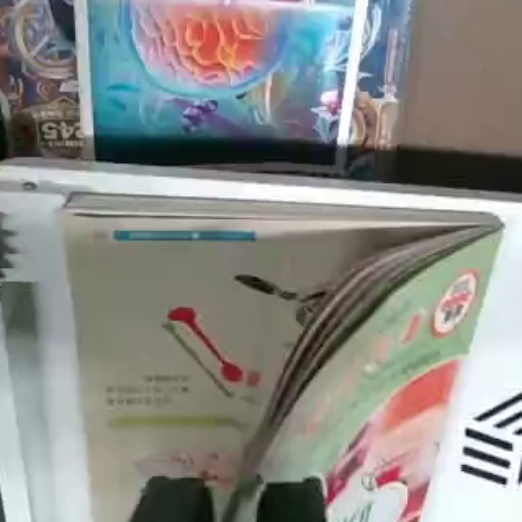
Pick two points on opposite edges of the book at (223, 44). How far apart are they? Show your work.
True size ≈ 16.4 cm
Endpoints: (79, 44), (406, 44)
Size in pixels = 406 - 79 = 327 px
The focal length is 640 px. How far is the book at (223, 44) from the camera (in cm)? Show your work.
Distance = focal length × true size / size in pixels = 640 × 16.4 / 327 = 32.1 cm
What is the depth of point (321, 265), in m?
0.252
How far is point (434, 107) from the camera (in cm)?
35.2
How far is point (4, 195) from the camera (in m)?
0.227
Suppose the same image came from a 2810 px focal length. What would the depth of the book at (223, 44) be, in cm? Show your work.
Distance = focal length × true size / size in pixels = 2810 × 16.4 / 327 = 140.9 cm
